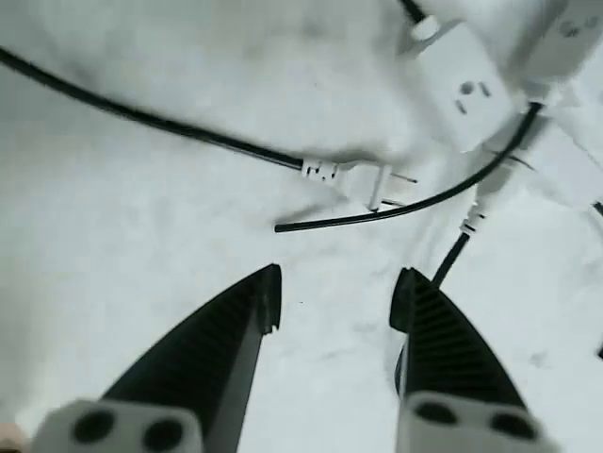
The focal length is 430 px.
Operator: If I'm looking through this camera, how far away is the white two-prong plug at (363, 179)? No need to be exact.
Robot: 7 inches or so.
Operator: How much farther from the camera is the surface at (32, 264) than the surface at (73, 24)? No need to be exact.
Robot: 1 inch behind.
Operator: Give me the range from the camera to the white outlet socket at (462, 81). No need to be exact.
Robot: That's 7 inches.
